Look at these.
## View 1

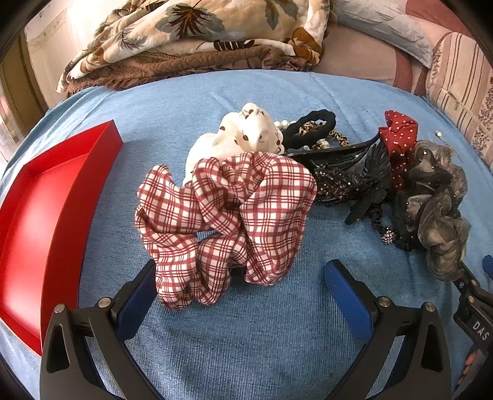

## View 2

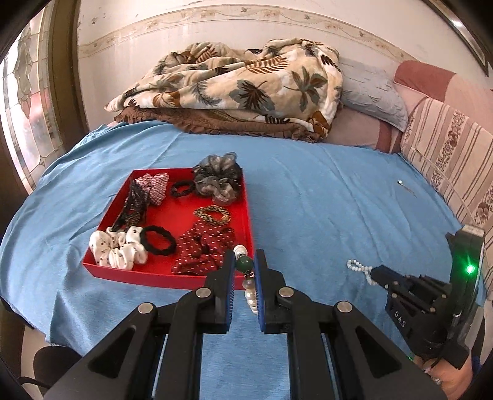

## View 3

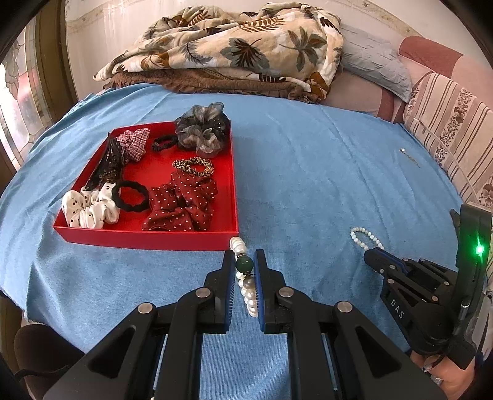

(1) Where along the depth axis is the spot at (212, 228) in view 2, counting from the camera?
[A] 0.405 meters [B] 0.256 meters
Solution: [B]
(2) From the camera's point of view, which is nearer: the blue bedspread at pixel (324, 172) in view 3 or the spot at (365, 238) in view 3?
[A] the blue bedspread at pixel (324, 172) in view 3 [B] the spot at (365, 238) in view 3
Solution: [B]
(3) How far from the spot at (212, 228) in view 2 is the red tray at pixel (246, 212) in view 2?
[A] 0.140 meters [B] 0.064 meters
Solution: [B]
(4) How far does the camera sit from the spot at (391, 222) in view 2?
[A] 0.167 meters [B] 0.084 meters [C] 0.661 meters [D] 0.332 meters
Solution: [D]
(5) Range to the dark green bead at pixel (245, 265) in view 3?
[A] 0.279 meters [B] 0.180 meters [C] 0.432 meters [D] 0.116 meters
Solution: [D]
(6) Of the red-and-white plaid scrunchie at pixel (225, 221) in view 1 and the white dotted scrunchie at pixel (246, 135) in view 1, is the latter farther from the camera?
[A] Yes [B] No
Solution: [A]
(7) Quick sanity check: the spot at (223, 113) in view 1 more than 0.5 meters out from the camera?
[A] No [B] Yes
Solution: [A]
